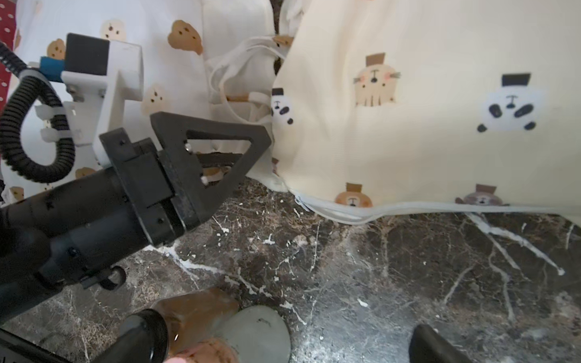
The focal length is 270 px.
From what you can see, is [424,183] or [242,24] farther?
[242,24]

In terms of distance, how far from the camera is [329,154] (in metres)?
0.207

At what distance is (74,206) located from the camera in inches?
5.89

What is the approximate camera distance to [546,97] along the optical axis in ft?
0.501

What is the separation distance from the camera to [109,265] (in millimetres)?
160

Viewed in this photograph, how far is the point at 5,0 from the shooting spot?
43.6 centimetres

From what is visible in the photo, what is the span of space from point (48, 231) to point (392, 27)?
0.232 m

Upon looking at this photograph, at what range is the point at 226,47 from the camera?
0.318m

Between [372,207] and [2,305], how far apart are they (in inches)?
8.77

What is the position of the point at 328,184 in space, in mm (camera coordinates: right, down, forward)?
(29, 2, 211)

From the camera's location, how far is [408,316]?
0.226 meters

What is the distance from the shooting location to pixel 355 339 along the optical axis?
23.7cm

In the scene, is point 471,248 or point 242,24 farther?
point 242,24

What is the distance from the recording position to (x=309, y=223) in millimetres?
272

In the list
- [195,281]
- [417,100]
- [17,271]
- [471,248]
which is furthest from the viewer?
[195,281]

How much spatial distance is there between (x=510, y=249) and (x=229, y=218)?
0.838 ft

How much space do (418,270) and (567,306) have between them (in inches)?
3.63

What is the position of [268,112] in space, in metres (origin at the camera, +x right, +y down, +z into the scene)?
(-0.023, -0.064, 0.273)

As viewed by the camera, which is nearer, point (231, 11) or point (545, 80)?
point (545, 80)

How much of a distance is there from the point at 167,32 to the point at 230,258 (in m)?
0.243

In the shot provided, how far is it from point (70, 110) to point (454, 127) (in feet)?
0.832

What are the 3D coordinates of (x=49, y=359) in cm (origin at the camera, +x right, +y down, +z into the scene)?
(-35.7, 24.6, 37.3)

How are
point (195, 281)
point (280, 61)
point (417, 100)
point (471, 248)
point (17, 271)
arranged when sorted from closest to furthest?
point (17, 271)
point (417, 100)
point (471, 248)
point (280, 61)
point (195, 281)
